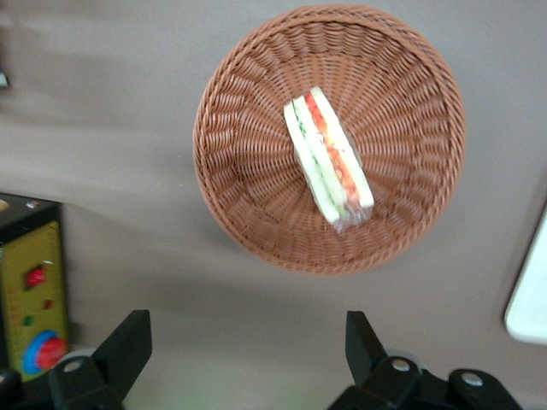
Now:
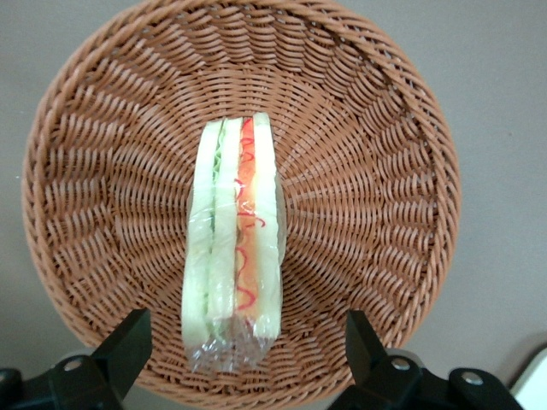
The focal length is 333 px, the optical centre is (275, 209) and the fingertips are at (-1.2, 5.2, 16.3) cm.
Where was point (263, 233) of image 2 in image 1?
[346, 156]
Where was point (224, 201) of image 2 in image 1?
[316, 147]
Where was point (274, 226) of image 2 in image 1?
[350, 150]
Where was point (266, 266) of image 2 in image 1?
[354, 171]
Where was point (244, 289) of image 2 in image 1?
[347, 186]
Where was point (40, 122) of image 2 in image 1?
[197, 146]
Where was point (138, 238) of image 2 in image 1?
[265, 193]
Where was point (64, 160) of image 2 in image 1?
[213, 162]
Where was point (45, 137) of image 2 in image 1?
[203, 152]
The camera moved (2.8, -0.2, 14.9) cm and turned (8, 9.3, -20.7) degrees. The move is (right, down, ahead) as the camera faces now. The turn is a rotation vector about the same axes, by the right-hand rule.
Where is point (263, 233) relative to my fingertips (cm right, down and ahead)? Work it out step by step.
Match in image 1: (346, 156)
Lens distortion: small
Without the rotation = (346, 156) rotated by (-8, -9.3, 20.7) degrees = (297, 221)
Shift in x = 297 - 263 = 34 px
Pixels from centre = 297 - 275 = 22 px
Depth = (focal length * move right - pixels from centre * move ahead) / shift = (333 * 2.8 - 22 * 14.9) / 34 = (932.4 - 327.8) / 34 = 604.6 / 34 = 17.8 cm
Right of the camera = (x - centre x) * depth / focal length = (263 - 275) * 17.8 / 333 = -0.6 cm
Down from the camera = (y - centre y) * depth / focal length = (233 - 209) * 17.8 / 333 = 1.3 cm
Offset = (right, down, depth) - fingertips = (-0.6, 1.3, 17.8) - (-1.2, 5.2, 16.3) = (0.6, -3.9, 1.5) cm
If I closed now, would that point be between the fingertips? no
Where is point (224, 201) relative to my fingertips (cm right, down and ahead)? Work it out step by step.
Match in image 1: (316, 147)
Lens distortion: small
Without the rotation = (316, 147) rotated by (-8, -9.3, 20.7) degrees = (273, 202)
Shift in x = 273 - 224 = 49 px
Pixels from centre = 273 - 275 = -2 px
Depth = (focal length * move right - pixels from centre * move ahead) / shift = (333 * 2.8 - (-2) * 14.9) / 49 = (932.4 - (-29.8)) / 49 = 962.2 / 49 = 19.6 cm
Right of the camera = (x - centre x) * depth / focal length = (224 - 275) * 19.6 / 333 = -3.0 cm
Down from the camera = (y - centre y) * depth / focal length = (201 - 209) * 19.6 / 333 = -0.5 cm
Offset = (right, down, depth) - fingertips = (-3.0, -0.5, 19.6) - (-1.2, 5.2, 16.3) = (-1.8, -5.7, 3.3) cm
If I closed now, would that point be between the fingertips? no
